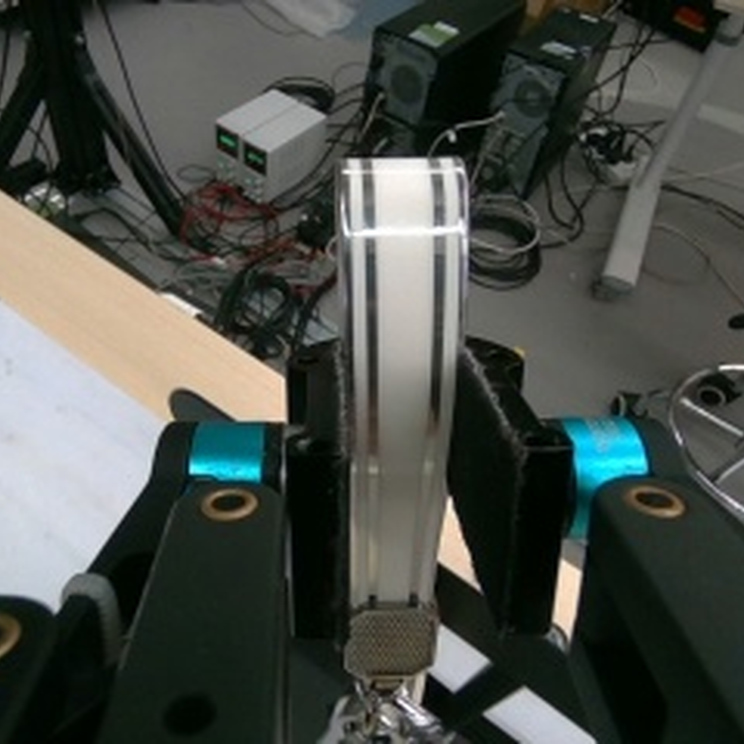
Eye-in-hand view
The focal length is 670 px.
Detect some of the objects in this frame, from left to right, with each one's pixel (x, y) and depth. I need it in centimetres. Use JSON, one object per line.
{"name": "white power supply", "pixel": [230, 128], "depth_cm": 145.4}
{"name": "white power supply", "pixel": [286, 147], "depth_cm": 146.1}
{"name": "black computer tower", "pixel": [435, 66], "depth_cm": 136.2}
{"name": "black computer tower", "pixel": [550, 72], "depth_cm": 137.6}

